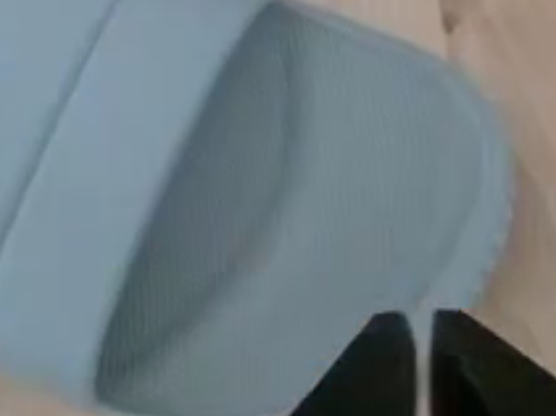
Given the spot at (388, 372) and the spot at (546, 196), the farther one from the lens is the spot at (546, 196).
From the viewpoint of this photo, the spot at (188, 122) is 0.163 m away.
The spot at (280, 204) sits 0.186 m from the camera.
